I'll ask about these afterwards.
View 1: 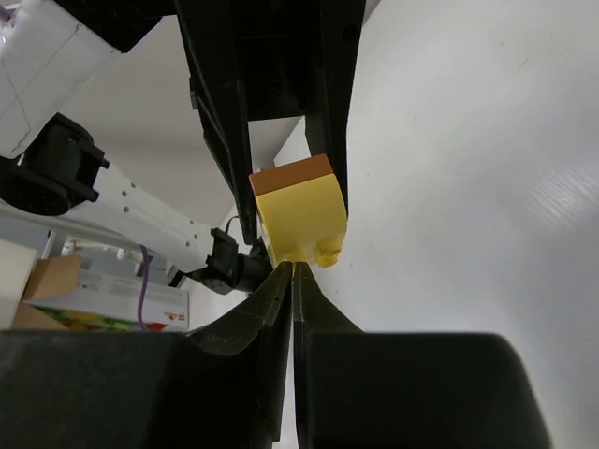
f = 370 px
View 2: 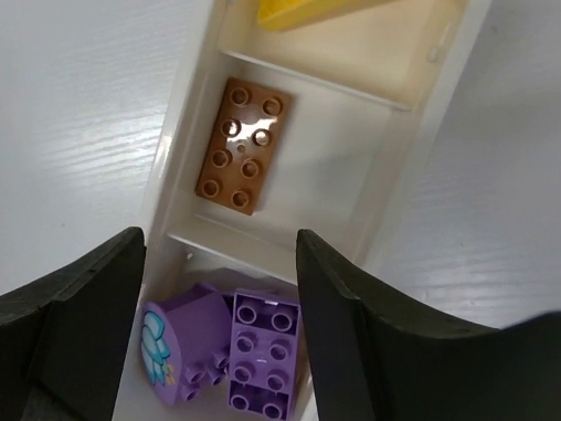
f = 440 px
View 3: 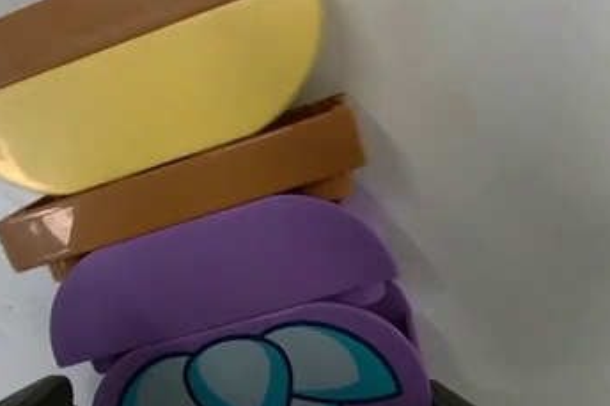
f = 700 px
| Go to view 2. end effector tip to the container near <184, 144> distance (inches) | 2.2 |
